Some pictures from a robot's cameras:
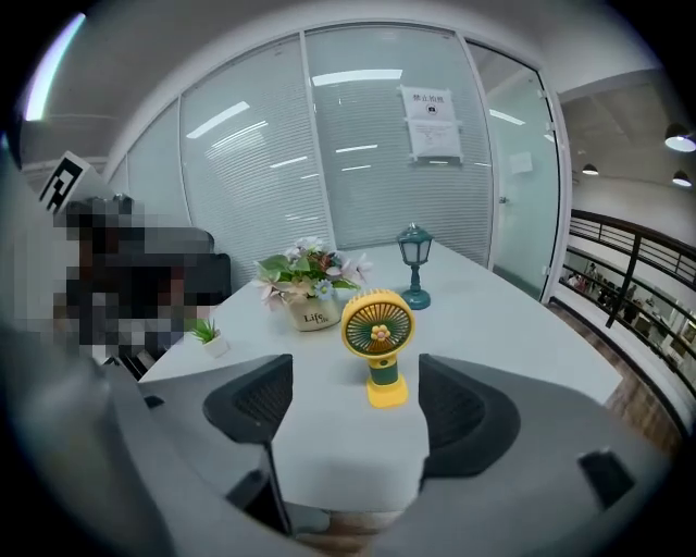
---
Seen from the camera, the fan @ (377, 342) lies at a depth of sixteen centimetres.
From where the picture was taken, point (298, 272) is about thirty-one centimetres away.
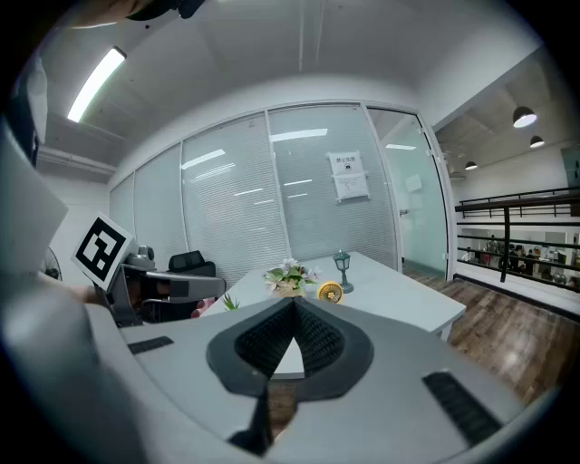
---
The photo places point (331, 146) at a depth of one hundred twenty centimetres.
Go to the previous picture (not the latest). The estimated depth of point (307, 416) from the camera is eighteen centimetres.
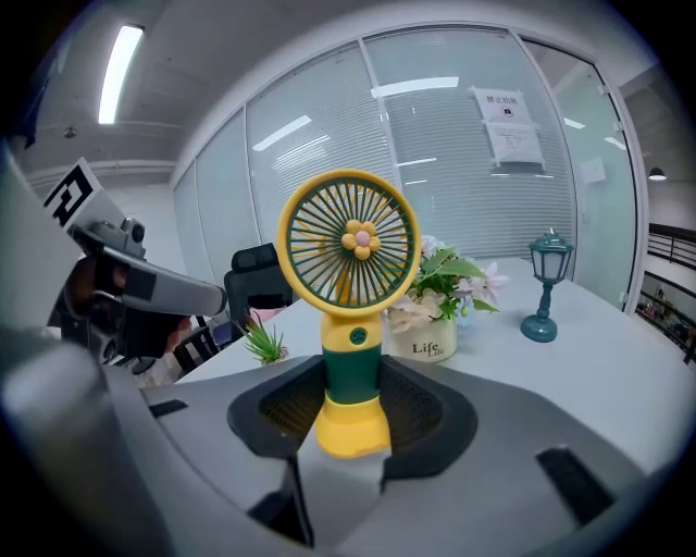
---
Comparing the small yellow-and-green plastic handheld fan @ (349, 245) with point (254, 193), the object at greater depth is point (254, 193).
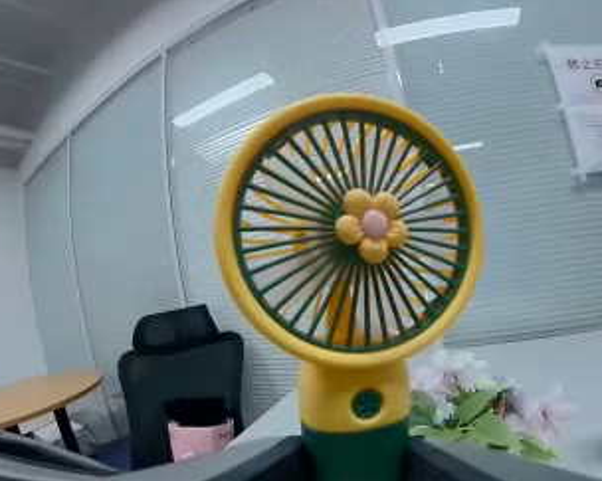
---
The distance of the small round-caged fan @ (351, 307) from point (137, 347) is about one hundred thirty centimetres.
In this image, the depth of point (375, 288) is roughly eight centimetres.
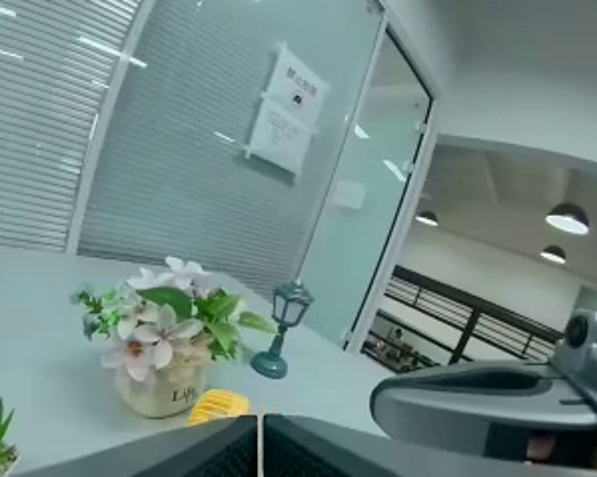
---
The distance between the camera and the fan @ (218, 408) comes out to nineteen centimetres.
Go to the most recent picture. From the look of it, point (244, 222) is one hundred twenty-six centimetres from the camera.
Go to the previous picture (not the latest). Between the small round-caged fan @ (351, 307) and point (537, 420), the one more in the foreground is the small round-caged fan @ (351, 307).
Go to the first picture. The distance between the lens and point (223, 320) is forty-three centimetres.
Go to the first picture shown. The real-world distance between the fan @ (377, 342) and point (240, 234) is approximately one hundred eighteen centimetres.
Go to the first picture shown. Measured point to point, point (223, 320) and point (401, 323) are fifty-four centimetres apart.
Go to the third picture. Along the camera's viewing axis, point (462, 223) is seventy-three centimetres out.
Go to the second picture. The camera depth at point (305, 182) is one hundred twenty-three centimetres.
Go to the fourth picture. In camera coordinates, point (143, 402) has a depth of ninety-eight centimetres.
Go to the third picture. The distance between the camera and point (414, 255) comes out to nine centimetres.
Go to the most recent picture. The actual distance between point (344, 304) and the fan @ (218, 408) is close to two hundred three centimetres.
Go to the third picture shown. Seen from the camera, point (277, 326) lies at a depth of forty-four centimetres.
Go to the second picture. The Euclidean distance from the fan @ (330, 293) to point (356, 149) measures one hundred forty-one centimetres.
